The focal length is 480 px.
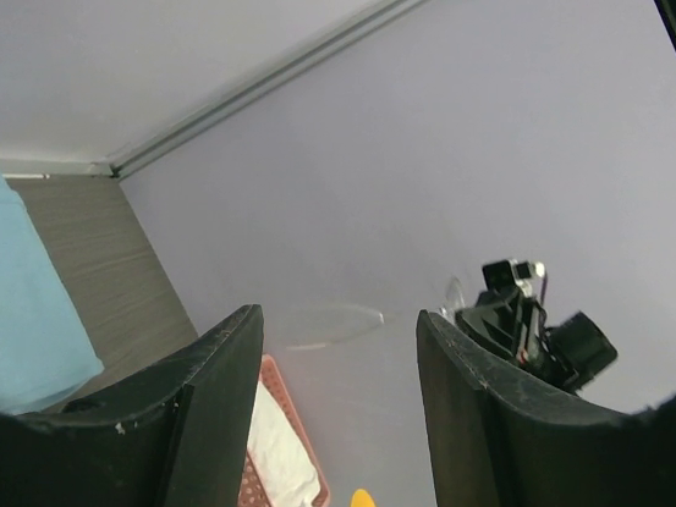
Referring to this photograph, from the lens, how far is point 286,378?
93.6 centimetres

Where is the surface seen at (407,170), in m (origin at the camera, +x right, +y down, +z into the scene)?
(0.123, -0.146, 0.843)

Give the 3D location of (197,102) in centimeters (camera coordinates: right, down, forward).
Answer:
(-24.1, -26.0, 82.6)

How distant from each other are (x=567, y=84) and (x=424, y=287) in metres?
0.41

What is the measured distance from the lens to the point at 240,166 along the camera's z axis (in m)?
0.89

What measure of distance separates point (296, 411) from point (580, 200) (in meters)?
0.65

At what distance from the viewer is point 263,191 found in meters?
0.89

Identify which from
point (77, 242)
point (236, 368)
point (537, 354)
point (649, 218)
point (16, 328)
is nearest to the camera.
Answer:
point (236, 368)

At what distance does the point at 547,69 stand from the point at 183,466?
2.831 ft

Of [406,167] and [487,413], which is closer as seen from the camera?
[487,413]

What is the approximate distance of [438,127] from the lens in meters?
0.82

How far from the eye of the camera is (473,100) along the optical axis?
807 mm

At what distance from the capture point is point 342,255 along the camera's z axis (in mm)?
885

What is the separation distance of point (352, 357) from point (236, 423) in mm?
812

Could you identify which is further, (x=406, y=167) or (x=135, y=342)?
(x=406, y=167)

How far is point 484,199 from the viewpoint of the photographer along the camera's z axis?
828mm

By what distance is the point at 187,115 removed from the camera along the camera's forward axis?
86.8cm

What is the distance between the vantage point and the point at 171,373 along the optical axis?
0.296ft

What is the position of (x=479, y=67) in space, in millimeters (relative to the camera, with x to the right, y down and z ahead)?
(237, -311, 798)

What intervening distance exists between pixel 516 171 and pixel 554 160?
6.3 cm

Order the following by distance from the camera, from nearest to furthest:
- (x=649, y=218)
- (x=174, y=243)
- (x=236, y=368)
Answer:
1. (x=236, y=368)
2. (x=649, y=218)
3. (x=174, y=243)

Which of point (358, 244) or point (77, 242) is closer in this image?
point (77, 242)

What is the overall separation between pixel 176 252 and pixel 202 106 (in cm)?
28.0
